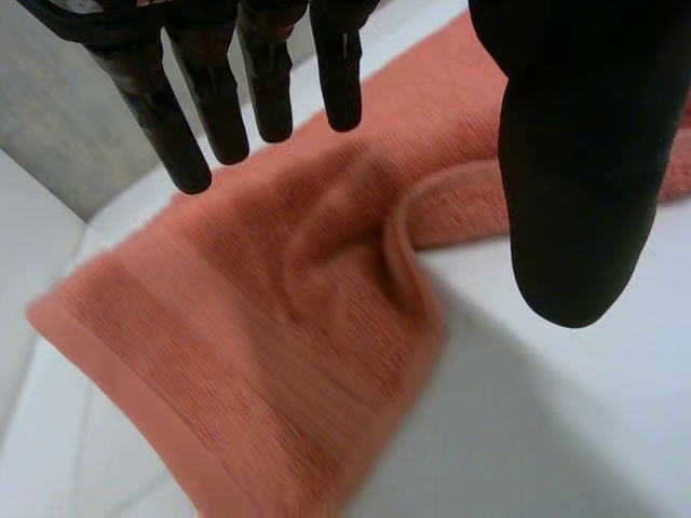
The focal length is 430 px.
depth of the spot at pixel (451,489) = 13.8 cm.
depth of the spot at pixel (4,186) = 49.9 cm.
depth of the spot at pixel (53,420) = 26.4 cm.
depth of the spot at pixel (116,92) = 57.2 cm.
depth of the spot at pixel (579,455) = 13.1 cm.
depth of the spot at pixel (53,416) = 26.7 cm.
